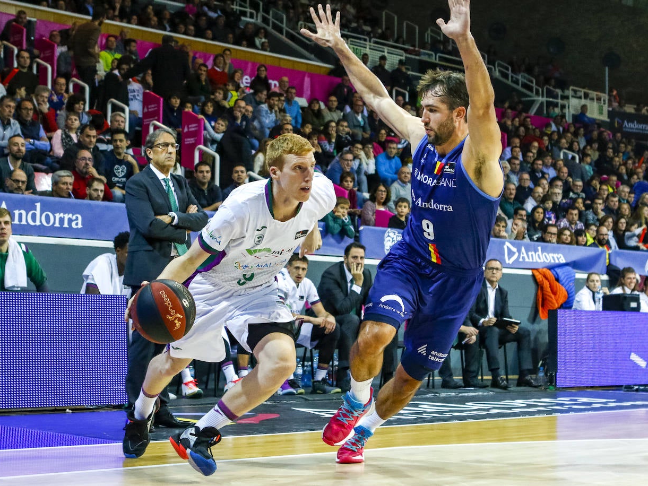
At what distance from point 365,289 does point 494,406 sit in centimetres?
217

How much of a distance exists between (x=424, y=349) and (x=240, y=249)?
1.11m

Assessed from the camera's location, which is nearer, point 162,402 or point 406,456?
point 406,456

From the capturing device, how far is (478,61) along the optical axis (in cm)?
364

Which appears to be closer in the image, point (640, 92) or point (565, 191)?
point (565, 191)

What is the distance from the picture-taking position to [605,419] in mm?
6547

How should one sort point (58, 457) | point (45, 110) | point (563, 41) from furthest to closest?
1. point (563, 41)
2. point (45, 110)
3. point (58, 457)

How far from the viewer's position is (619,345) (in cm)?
1010

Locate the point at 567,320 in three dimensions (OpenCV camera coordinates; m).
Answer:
(2.88, 0.91, 9.55)

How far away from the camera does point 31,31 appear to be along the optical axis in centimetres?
1333

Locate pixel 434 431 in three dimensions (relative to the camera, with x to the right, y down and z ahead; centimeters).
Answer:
(78, 132, 571)

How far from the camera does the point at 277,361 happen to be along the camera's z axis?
155 inches

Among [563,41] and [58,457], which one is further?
[563,41]

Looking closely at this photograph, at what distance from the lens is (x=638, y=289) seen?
486 inches

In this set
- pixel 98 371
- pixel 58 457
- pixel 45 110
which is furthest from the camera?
pixel 45 110

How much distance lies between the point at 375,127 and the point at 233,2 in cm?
566

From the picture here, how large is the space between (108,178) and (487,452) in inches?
252

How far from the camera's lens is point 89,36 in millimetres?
12458

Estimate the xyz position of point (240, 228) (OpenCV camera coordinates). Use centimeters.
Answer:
(-41, -7, 400)

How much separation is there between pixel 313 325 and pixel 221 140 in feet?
12.4

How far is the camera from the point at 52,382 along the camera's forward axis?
6.56 metres

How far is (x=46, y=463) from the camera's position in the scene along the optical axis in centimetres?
408

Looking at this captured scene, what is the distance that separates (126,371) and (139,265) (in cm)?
185
